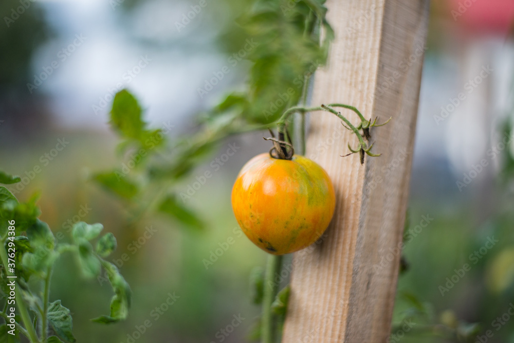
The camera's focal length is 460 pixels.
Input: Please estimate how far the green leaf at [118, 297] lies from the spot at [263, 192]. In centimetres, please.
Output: 8.8 cm.
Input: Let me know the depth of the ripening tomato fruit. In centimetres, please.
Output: 23.2 cm.
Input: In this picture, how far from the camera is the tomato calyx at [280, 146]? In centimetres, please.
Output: 24.9 cm.
